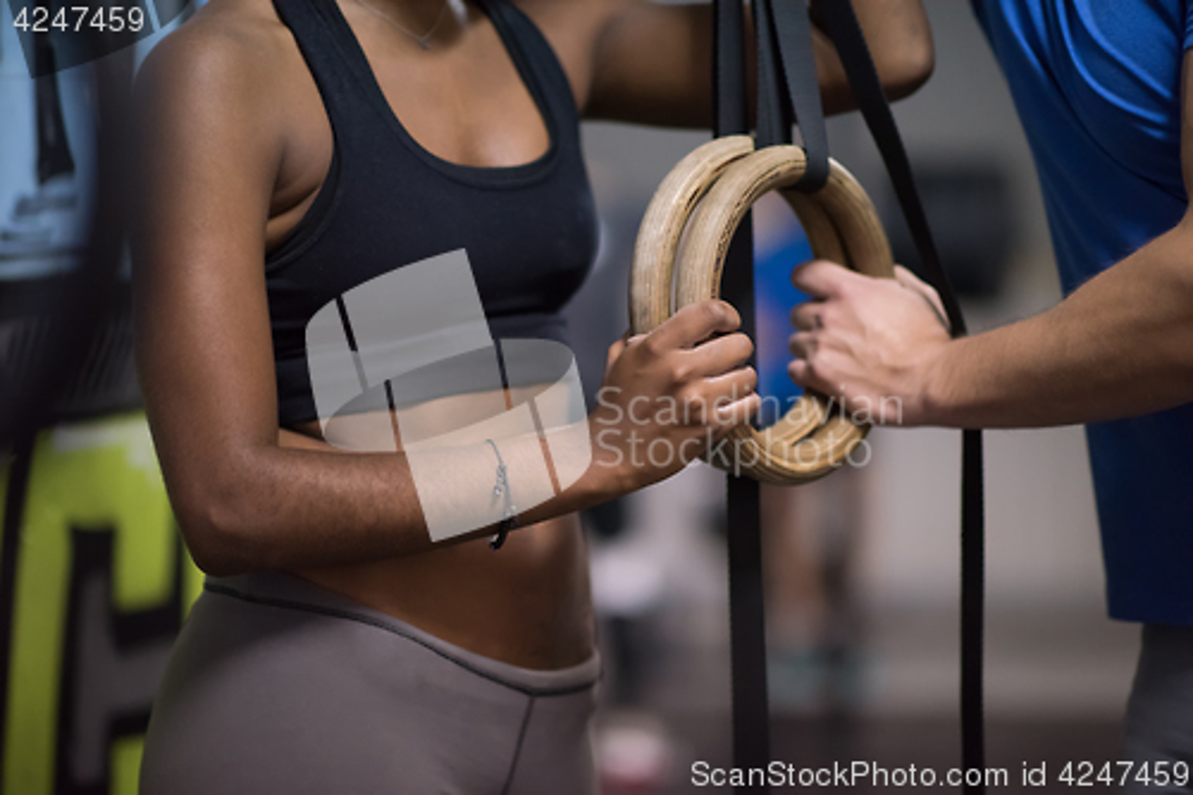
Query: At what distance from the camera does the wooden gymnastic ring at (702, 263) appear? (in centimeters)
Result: It's roughly 76.5 cm from the lens.
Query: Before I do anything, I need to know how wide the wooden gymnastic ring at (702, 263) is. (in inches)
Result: About 9.3 in.
